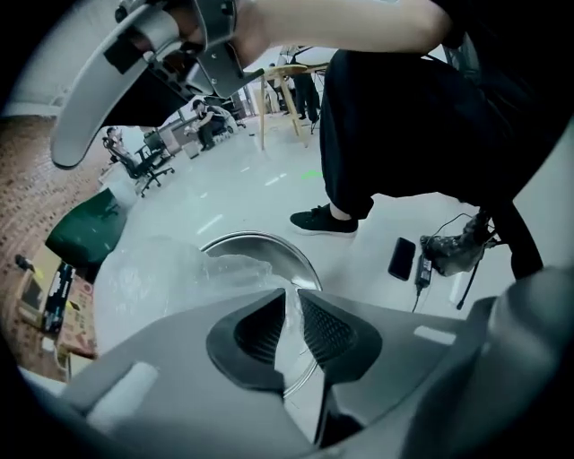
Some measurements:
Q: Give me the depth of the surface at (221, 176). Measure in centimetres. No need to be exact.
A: approximately 111 centimetres
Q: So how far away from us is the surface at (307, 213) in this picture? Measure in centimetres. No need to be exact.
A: approximately 54 centimetres
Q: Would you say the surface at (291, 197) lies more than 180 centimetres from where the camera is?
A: no
